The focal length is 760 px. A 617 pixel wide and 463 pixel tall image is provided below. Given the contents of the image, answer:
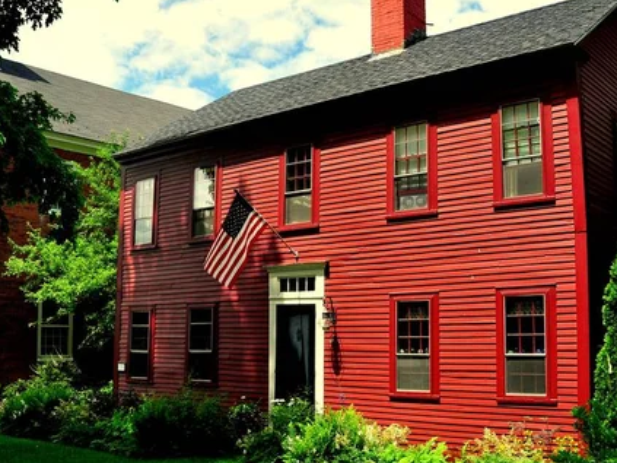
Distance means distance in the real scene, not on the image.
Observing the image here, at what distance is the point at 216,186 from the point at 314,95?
3169 millimetres

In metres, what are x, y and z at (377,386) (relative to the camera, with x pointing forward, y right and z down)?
(13.37, 1.19, 2.69)

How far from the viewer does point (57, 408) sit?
1649 cm

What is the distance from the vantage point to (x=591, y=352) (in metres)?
11.2

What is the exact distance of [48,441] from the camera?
1569 cm

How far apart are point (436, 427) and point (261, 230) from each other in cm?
479

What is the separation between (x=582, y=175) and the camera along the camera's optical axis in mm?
11395

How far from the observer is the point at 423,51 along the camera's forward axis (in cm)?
1505

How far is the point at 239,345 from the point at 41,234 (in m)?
9.72

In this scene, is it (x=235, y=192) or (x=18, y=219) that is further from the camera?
(x=18, y=219)

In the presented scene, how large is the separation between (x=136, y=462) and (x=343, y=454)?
12.9ft

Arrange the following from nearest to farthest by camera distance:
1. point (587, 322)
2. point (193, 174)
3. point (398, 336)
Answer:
point (587, 322), point (398, 336), point (193, 174)

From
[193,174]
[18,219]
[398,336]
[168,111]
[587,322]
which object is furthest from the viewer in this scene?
[168,111]

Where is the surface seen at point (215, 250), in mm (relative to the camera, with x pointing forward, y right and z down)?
(14535, -1770, 358)

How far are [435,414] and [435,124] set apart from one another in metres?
4.85

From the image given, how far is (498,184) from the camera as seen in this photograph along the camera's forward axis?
40.1 ft

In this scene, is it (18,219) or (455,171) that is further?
(18,219)

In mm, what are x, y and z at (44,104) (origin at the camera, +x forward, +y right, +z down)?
(14026, -4843, -2329)

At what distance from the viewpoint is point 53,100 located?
2562 cm

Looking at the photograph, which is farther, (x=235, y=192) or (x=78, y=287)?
(x=78, y=287)

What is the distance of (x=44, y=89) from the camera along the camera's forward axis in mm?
26260

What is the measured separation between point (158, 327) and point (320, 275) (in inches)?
195

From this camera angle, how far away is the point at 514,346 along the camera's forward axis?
11.8m
